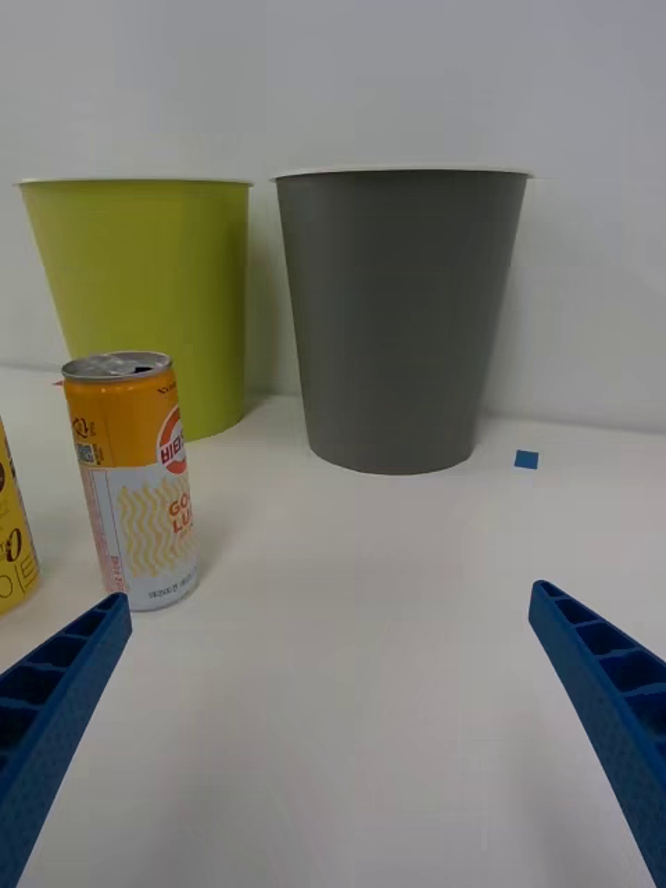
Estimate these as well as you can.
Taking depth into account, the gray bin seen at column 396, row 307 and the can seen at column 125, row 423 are 0.220 meters apart.
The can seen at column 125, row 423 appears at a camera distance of 0.254 meters.
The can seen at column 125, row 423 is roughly 0.050 meters across.
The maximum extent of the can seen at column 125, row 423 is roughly 0.139 meters.
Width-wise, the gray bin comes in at 0.163 meters.
